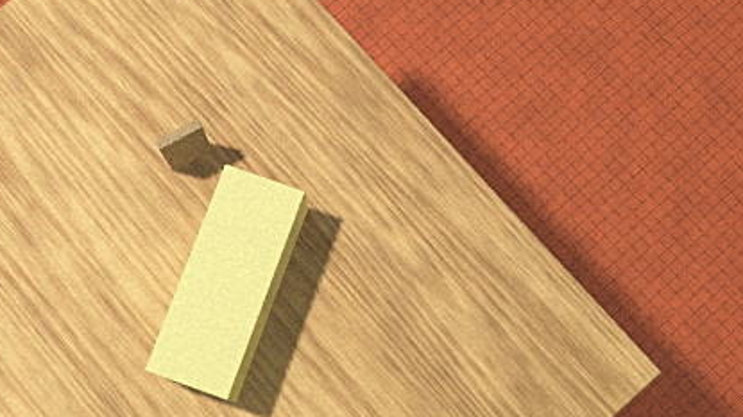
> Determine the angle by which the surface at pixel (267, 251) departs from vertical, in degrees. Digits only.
90
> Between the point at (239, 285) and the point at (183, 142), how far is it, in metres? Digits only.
0.18
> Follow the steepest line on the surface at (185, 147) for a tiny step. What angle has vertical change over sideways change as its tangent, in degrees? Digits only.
89
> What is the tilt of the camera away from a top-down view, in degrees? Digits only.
14
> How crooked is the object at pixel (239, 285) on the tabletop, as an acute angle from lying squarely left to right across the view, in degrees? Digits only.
71
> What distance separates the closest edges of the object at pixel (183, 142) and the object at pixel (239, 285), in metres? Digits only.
0.05
